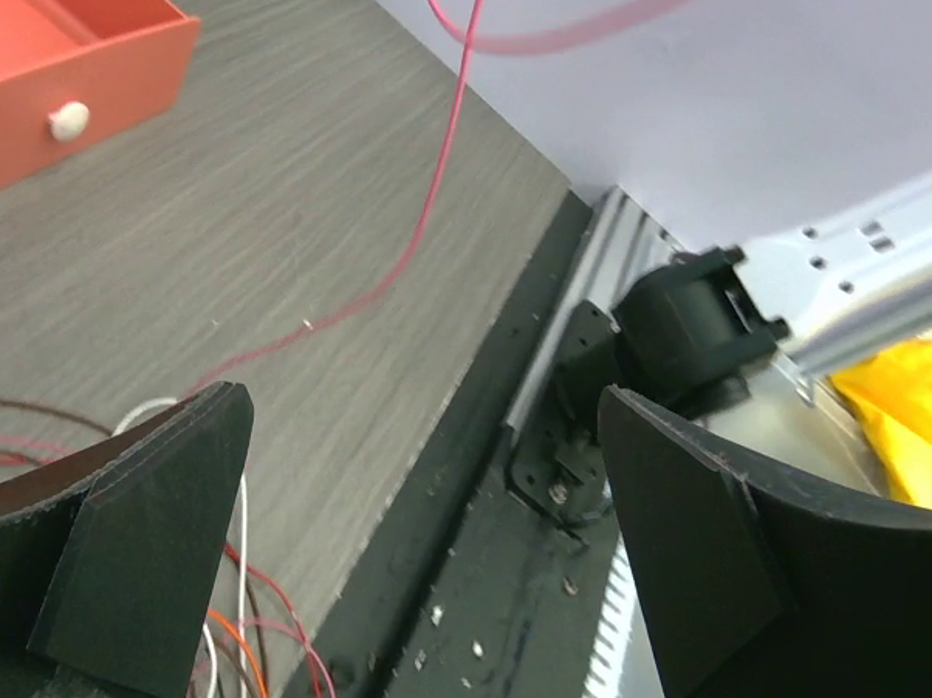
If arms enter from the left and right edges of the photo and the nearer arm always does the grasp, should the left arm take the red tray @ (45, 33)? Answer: Yes
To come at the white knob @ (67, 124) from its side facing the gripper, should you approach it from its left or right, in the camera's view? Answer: Right
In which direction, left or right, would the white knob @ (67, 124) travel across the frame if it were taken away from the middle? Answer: Left
